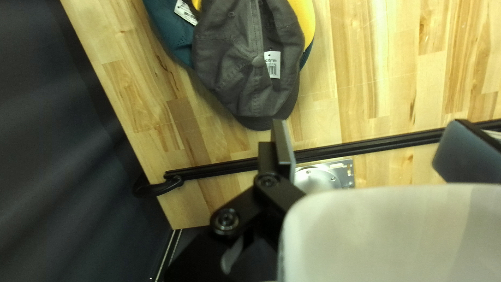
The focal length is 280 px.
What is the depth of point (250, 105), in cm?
40.8
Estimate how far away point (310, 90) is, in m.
0.503
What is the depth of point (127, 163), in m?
0.715
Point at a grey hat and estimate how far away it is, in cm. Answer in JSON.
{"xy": [243, 66], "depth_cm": 36.7}
